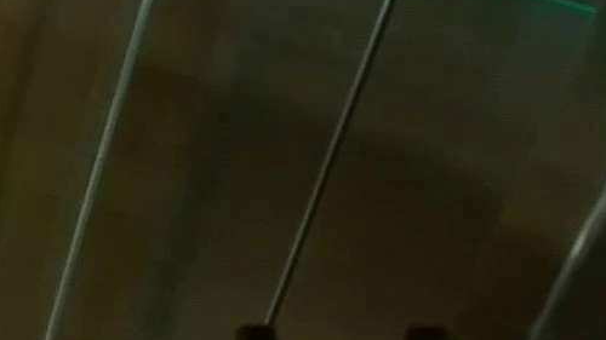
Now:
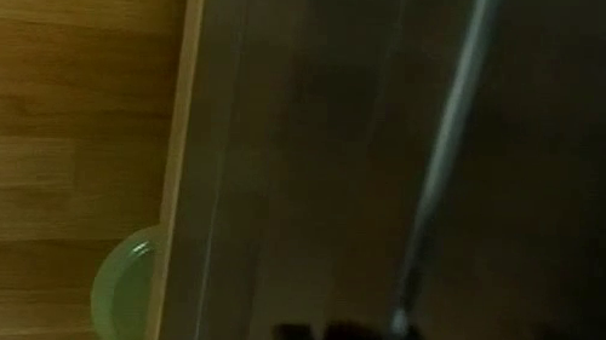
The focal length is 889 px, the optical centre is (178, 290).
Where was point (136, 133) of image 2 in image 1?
out of view
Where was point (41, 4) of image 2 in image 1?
out of view
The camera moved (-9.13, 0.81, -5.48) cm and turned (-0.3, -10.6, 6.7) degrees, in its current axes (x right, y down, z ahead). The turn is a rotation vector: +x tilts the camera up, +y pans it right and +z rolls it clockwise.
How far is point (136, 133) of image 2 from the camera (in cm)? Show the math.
Same point in image 1: out of view, so can't triangulate
Estimated depth ≈ 96.4 cm
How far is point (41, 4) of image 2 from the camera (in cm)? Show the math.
Same point in image 1: out of view, so can't triangulate
Estimated depth ≈ 87.4 cm
